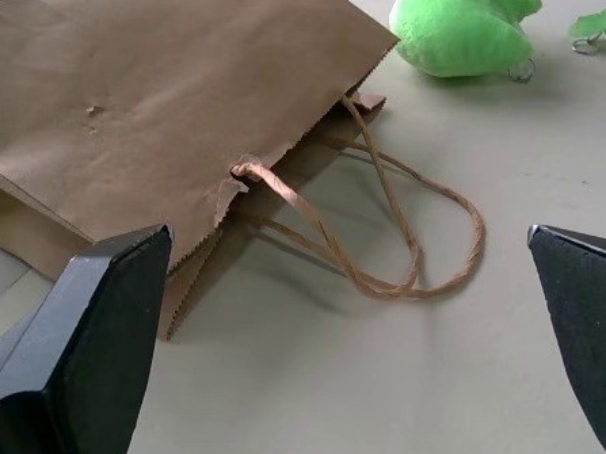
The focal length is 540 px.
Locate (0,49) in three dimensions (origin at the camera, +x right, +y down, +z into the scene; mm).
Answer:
(-126, -74, 219)

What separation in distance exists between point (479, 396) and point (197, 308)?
120 millimetres

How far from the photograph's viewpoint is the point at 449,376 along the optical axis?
201 millimetres

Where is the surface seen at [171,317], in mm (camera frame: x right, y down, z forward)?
(-53, 37, 217)

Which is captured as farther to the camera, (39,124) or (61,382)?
(39,124)

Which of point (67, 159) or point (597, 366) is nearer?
point (597, 366)

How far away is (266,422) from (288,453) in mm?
14

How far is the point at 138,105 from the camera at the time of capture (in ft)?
0.744

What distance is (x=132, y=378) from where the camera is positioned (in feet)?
0.268

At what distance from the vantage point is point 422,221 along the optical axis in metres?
0.255

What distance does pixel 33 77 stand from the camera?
218 millimetres

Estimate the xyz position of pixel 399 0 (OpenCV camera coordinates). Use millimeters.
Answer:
(59, -139, 321)

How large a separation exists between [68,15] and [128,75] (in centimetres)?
4.2

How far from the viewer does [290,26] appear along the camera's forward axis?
27.1 cm

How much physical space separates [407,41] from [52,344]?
288 millimetres

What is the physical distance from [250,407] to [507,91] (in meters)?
0.238

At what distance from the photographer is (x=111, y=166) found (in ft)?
0.682

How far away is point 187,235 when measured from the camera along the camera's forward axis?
0.203 m

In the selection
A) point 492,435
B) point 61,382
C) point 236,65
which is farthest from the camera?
point 236,65

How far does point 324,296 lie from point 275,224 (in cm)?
4.5

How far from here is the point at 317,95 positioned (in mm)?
258

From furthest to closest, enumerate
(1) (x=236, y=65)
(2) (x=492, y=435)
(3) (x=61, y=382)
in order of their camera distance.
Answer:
(1) (x=236, y=65) → (2) (x=492, y=435) → (3) (x=61, y=382)

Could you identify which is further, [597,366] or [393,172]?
[393,172]
